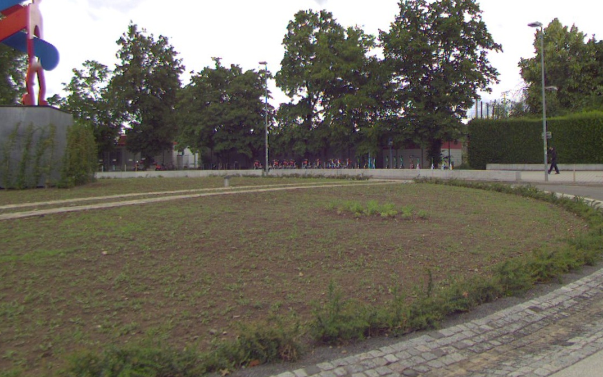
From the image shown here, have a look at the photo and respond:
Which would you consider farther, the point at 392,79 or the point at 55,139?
the point at 392,79

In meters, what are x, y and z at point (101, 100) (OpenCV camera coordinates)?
(-22.60, -9.66, 63.08)

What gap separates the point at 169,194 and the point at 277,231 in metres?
5.03

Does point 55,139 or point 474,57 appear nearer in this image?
point 55,139

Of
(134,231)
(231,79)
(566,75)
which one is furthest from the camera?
(231,79)

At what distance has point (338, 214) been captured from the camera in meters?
10.2

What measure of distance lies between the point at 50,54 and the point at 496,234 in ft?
49.2

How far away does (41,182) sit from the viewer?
639 inches

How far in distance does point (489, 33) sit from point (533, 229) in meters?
42.6

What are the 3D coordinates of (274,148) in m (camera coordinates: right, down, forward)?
(-2.65, -3.78, 54.66)

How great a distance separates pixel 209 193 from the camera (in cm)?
1302

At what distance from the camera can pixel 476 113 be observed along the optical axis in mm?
43706

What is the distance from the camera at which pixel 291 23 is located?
53.1 metres

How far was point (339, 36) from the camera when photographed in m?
51.9

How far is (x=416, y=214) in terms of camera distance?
425 inches

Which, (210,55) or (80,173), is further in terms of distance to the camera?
(210,55)

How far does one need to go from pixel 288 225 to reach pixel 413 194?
6928 mm

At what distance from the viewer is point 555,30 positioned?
171 feet

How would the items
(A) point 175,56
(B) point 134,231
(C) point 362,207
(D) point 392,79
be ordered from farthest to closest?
1. (A) point 175,56
2. (D) point 392,79
3. (C) point 362,207
4. (B) point 134,231

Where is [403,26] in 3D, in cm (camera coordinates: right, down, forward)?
(933, -1410, 4909)

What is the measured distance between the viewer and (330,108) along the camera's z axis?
160ft

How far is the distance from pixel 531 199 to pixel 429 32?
115 feet

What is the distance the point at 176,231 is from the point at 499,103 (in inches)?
2032
